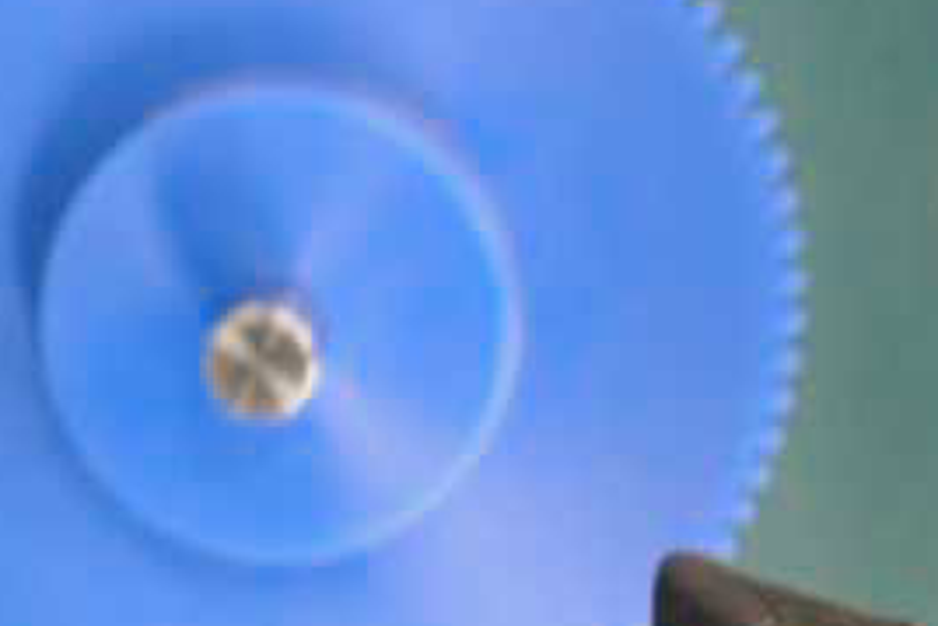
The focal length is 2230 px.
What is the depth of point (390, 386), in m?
0.259
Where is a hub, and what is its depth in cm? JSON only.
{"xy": [267, 358], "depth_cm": 24.2}
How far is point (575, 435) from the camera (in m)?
0.266
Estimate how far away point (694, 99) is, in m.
0.257
